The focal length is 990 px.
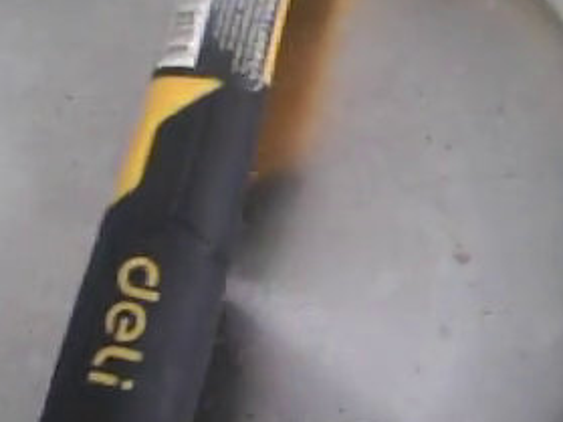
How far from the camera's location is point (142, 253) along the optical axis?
0.20m

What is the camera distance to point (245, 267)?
234 mm

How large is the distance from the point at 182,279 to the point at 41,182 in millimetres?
68

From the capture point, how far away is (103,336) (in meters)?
0.20

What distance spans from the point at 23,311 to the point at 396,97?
103 millimetres

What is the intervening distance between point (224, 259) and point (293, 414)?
0.04 m

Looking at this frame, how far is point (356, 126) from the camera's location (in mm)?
237

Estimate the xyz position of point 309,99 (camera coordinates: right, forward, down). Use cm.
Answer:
(0.7, 24.2, -2.7)

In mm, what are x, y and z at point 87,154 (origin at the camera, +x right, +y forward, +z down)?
(-49, 251, -15)

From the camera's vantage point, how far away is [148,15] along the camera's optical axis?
0.26m

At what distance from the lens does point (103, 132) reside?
25.2 centimetres

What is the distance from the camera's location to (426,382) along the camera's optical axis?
0.708 ft

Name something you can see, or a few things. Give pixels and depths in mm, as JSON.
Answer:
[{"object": "hammer", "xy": [182, 208], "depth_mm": 205}, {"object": "plate", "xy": [465, 249], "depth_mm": 222}]

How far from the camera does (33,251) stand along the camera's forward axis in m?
0.24

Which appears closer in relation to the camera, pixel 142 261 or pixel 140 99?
pixel 142 261

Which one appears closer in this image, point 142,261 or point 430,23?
point 142,261

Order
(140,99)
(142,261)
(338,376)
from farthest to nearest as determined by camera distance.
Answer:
1. (140,99)
2. (338,376)
3. (142,261)

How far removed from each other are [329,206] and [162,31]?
65 millimetres
